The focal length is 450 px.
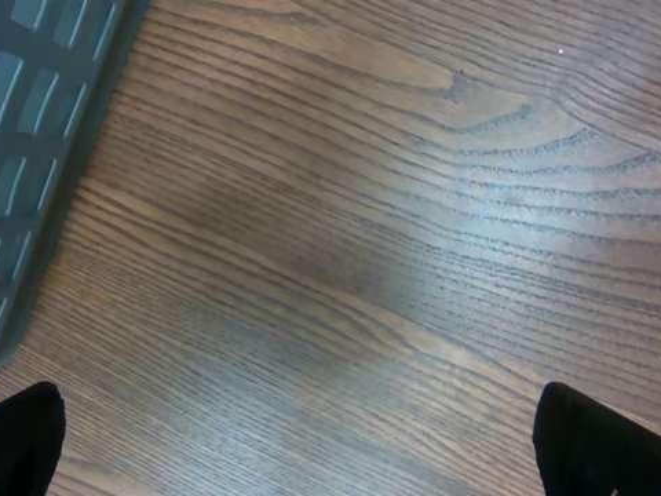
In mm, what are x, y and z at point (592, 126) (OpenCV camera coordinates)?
(128, -60, 229)

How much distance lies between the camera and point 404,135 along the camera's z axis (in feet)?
0.764

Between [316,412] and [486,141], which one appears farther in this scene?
[316,412]

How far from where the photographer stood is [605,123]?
22.8 cm

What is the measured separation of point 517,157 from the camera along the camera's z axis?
232 mm

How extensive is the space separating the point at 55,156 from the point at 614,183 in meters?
0.270

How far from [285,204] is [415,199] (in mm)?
68

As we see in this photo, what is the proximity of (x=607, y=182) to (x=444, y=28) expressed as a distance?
0.111 m

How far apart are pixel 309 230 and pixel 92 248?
126mm

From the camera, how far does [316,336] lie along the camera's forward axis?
247 mm

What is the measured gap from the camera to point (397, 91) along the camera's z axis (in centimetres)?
23.1

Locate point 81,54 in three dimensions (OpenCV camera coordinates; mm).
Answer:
(-108, -84, 185)

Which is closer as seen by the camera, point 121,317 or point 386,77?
point 386,77

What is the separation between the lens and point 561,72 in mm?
227

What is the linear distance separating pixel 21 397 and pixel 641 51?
280mm

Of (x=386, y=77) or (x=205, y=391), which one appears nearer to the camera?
(x=386, y=77)

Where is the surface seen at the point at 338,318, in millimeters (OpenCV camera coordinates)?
(4, 39, 245)

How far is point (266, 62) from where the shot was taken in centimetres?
23.1

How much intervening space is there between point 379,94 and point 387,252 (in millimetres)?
82

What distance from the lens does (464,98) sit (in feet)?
0.754

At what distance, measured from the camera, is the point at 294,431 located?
0.254m
